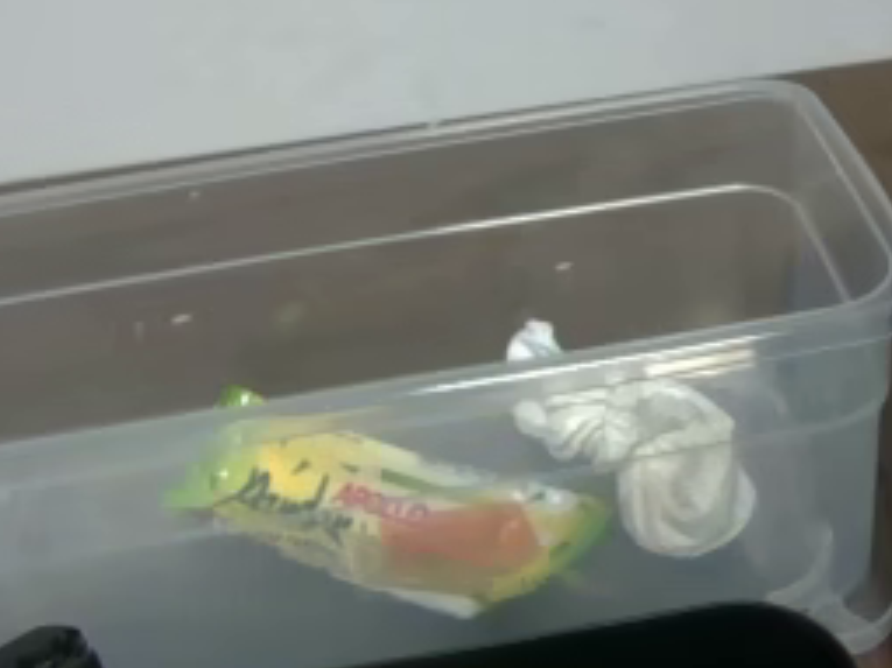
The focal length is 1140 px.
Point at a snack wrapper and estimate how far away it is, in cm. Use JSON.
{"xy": [446, 536], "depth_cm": 26.3}
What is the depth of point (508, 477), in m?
0.253
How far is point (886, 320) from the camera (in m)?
0.244
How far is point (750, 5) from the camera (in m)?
0.602
